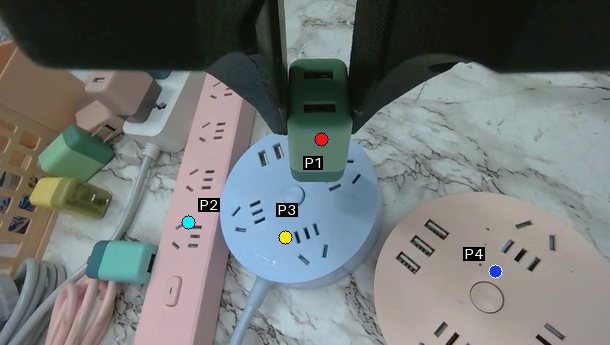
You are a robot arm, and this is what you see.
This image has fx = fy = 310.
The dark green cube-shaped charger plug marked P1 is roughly 2.5cm across.
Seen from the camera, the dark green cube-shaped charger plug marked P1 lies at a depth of 12.5cm.
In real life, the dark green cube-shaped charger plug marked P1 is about 5.7cm long.
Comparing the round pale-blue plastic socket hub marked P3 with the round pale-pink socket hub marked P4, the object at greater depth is the round pale-blue plastic socket hub.
